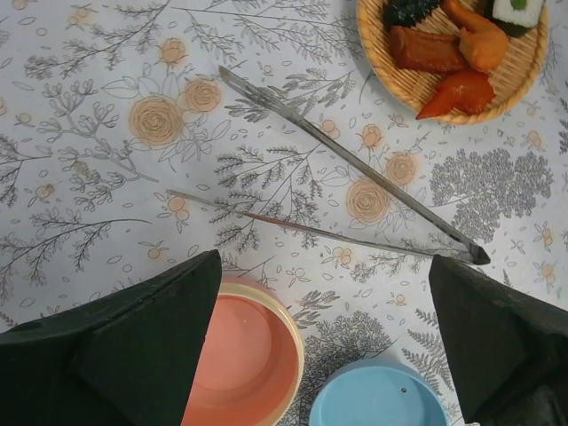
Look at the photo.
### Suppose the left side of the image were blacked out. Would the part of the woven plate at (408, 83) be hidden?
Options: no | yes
no

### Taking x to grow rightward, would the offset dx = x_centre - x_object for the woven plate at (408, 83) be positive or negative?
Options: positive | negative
negative

